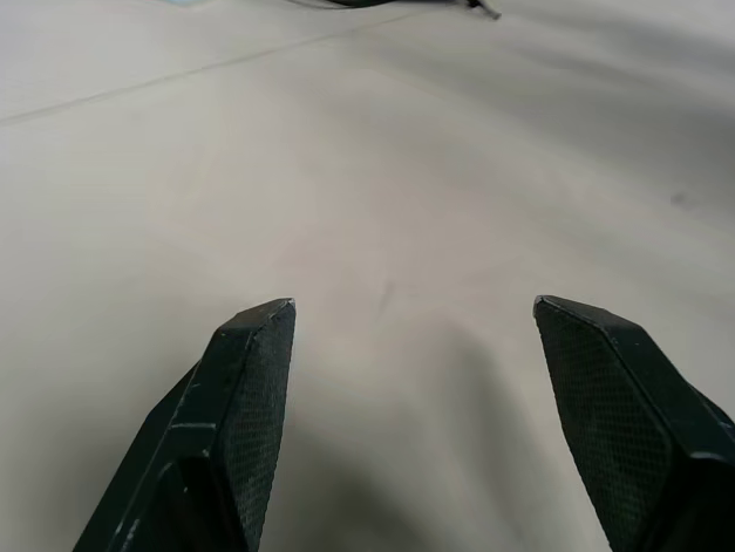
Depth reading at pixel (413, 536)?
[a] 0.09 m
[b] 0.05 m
a
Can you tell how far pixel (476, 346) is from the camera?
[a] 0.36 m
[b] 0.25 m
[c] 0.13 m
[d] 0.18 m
c
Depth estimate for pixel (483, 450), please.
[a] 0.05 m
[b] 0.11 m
b
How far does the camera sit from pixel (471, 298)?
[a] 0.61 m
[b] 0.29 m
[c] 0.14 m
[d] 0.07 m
c
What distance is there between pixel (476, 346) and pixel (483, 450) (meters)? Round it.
0.03 m
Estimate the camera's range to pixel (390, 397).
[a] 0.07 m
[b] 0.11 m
b
